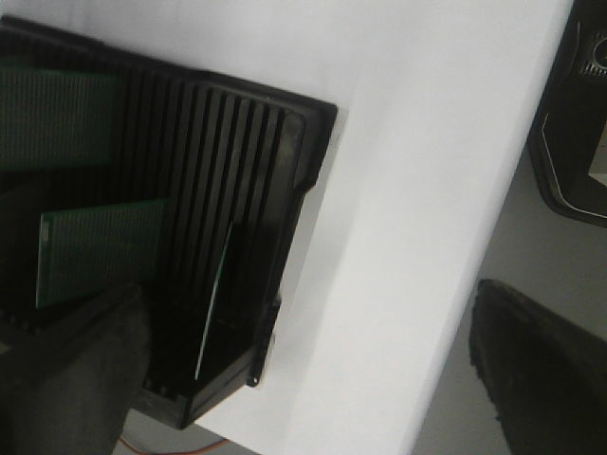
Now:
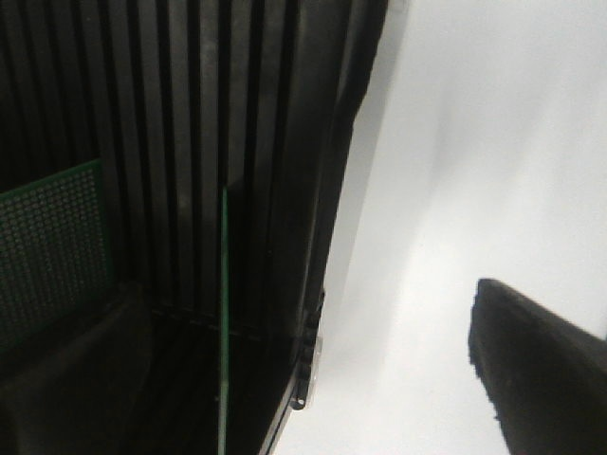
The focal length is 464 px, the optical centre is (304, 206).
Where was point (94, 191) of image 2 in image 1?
[160, 216]
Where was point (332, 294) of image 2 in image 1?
[285, 303]
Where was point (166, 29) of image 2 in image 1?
[218, 139]
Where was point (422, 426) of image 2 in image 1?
[333, 409]
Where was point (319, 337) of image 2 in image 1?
[273, 333]
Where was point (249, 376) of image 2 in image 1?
[225, 343]
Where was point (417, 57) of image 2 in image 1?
[341, 169]
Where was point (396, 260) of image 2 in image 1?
[324, 283]
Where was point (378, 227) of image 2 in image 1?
[316, 261]
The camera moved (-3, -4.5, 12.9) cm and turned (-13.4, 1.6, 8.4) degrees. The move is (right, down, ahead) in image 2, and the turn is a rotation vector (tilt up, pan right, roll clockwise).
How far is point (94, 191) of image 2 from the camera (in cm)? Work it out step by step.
Same point in image 1: (160, 216)
Lens distortion: small
Corrected for the turn = (160, 216) rotated by (13.4, -1.6, -8.4) degrees = (138, 129)
Disparity in y = 129 - 191 = -62 px
Pixels from centre = 129 - 206 = -77 px
Depth = (focal length * move down - pixels from centre * move ahead) / disparity = (464 * (-4.5) - (-77) * 12.9) / (-62) = (-2088 - (-993.3)) / (-62) = -1094.7 / (-62) = 17.7 cm
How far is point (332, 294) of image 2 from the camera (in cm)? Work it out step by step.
Same point in image 1: (285, 303)
Lens distortion: small
Corrected for the turn = (285, 303) rotated by (13.4, -1.6, -8.4) degrees = (279, 196)
Disparity in y = 196 - 294 = -98 px
Pixels from centre = 196 - 206 = -10 px
Depth = (focal length * move down - pixels from centre * move ahead) / disparity = (464 * (-4.5) - (-10) * 12.9) / (-98) = (-2088 - (-129)) / (-98) = -1959 / (-98) = 20.0 cm
